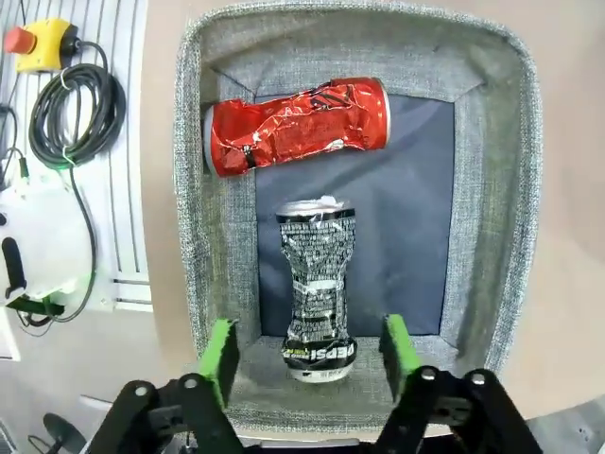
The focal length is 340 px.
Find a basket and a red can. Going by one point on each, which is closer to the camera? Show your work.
Basket: pixel (213, 189), depth ≈ 24.6 cm
Red can: pixel (298, 126), depth ≈ 21.5 cm
Comparison: 21.5 < 24.6
Answer: red can
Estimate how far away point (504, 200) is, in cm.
22.0
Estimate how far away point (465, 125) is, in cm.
24.3
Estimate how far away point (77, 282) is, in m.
0.416
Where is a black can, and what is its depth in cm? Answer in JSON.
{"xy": [317, 285], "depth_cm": 23.0}
